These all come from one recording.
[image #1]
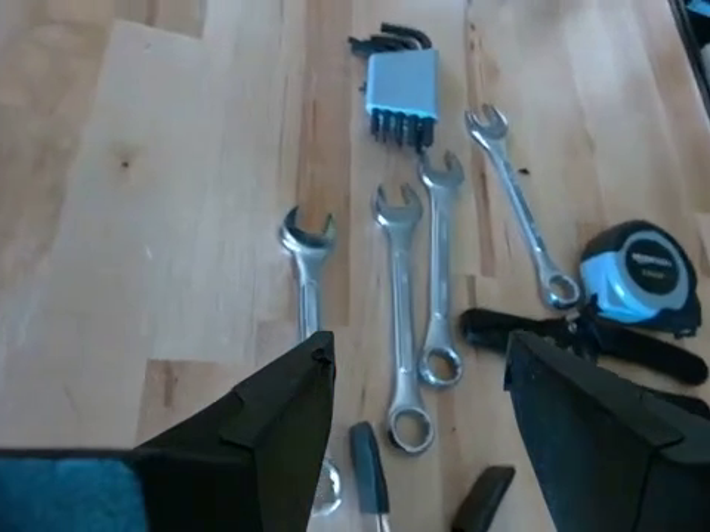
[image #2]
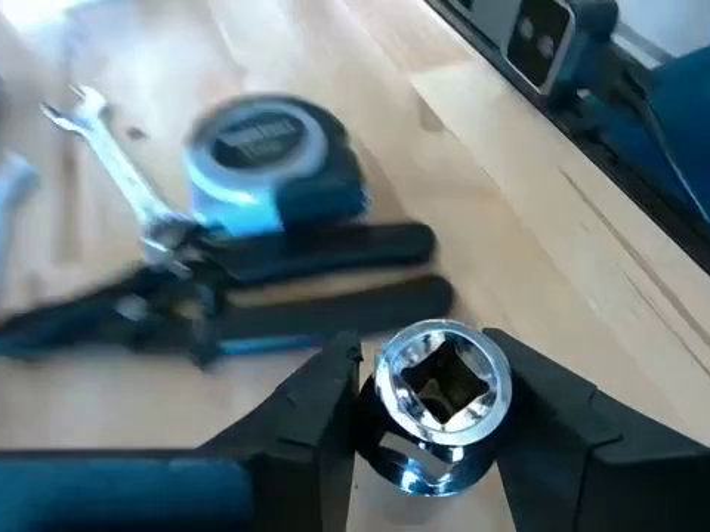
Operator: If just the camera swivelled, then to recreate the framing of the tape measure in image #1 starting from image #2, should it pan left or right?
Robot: left
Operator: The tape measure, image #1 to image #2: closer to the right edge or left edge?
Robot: left edge
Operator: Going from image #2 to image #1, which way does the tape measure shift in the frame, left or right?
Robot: right
